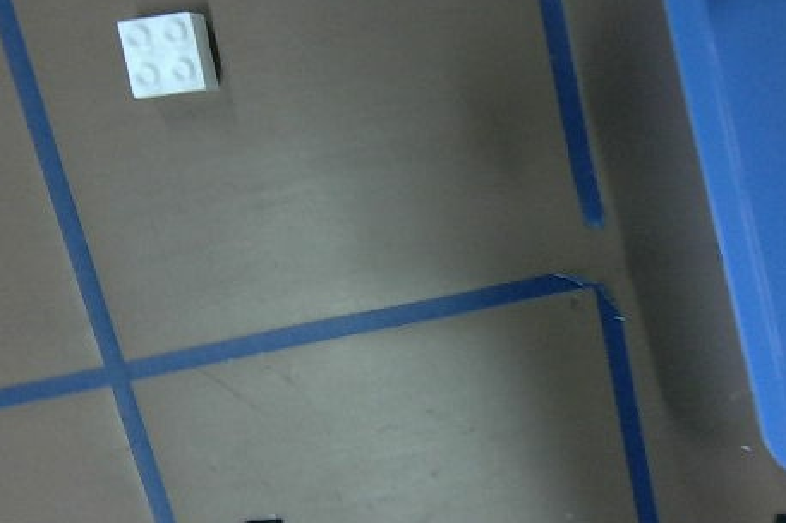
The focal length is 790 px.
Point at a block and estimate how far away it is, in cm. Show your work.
Pixel: (167, 47)
Edges: (125, 62), (210, 48)
Size in pixels = √((210 − 125)² + (62 − 48)²) = 86 px
Real size ≈ 3.6 cm
Distance = focal length × real size / size in pixels = 790 × 3.6 / 86 = 33.1 cm
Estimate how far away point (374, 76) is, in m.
0.343
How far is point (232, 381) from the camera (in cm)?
37.3
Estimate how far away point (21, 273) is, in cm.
36.1
